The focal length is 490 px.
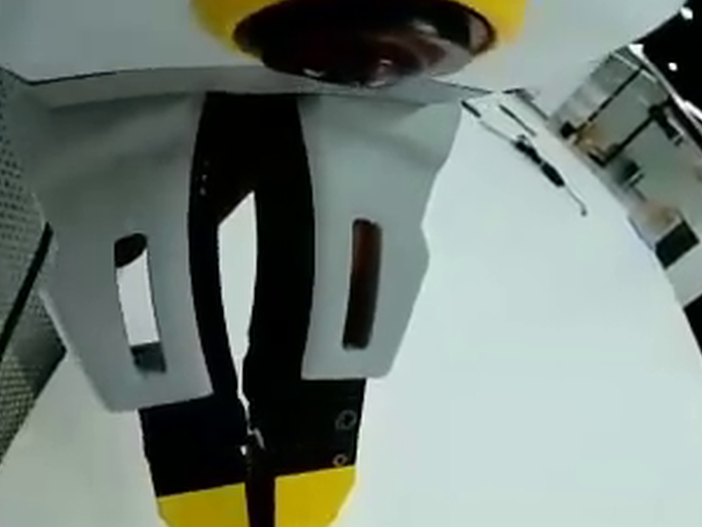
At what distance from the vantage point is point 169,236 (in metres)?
0.09

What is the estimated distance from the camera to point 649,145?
13.168ft

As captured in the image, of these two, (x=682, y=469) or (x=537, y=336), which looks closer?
(x=537, y=336)

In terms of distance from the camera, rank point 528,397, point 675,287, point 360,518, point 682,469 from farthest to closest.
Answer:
point 675,287, point 682,469, point 528,397, point 360,518

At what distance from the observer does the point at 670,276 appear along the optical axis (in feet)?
7.26

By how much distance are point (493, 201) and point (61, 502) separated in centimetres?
60.7

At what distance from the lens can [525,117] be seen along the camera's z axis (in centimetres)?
131.6

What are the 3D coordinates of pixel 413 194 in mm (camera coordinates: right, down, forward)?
(13, -15, 104)

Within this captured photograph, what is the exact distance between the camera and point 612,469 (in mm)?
408

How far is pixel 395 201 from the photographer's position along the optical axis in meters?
0.10

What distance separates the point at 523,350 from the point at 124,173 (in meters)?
0.41

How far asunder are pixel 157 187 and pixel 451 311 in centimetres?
33.5

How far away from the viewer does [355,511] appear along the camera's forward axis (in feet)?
0.73

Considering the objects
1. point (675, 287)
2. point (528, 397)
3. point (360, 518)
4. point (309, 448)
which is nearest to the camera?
point (309, 448)

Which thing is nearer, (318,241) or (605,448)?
(318,241)

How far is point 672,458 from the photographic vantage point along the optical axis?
0.55m

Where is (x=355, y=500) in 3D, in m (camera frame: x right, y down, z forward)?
(0.005, 0.119, 0.229)

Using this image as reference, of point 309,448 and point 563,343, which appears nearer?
point 309,448

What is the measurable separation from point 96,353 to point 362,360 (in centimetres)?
6.0

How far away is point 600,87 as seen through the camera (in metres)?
3.95

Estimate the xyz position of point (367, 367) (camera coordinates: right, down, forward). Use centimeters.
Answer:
(0.4, 2.4, 11.3)

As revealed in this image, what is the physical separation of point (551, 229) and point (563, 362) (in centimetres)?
33.1

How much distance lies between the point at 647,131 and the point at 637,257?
3743 millimetres
